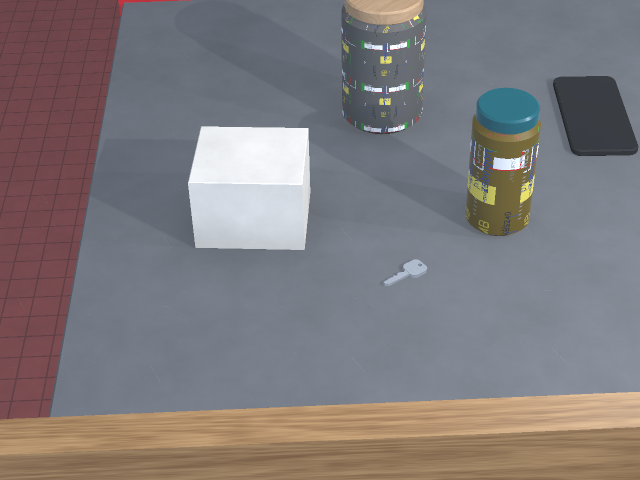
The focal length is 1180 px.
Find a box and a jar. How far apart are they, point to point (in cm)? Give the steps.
Box: pixel (250, 188), depth ≈ 106.6 cm
Jar: pixel (502, 161), depth ≈ 105.7 cm
Difference in the image plane ≈ 22.8 cm
Depth difference = 106.6 − 105.7 = 0.9 cm
Total distance = √(difference in the image plane² + depth difference²) = √(22.8² + 0.9²) = 22.8 cm
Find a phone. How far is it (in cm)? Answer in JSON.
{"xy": [594, 116], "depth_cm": 125.6}
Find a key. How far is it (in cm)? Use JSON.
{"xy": [409, 270], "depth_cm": 108.1}
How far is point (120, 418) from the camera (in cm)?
51.1
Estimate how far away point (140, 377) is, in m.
0.990
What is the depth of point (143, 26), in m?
1.437
